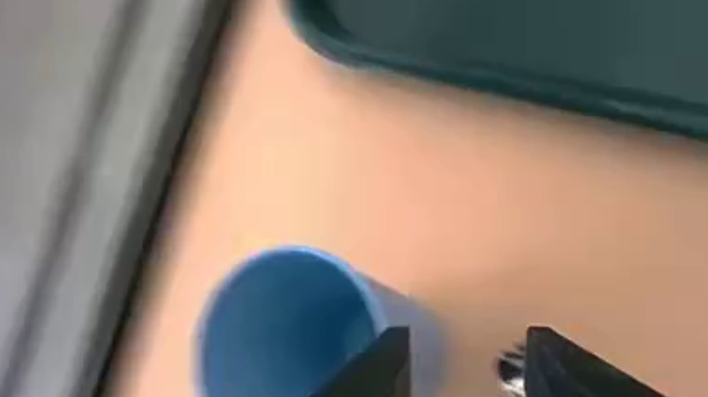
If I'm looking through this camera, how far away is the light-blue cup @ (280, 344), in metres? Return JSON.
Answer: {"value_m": 0.278}
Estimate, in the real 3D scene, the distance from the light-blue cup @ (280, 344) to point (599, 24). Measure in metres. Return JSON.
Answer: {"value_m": 0.223}
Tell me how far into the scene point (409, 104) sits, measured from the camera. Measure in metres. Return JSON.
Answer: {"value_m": 0.346}
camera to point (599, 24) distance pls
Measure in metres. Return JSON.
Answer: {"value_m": 0.299}
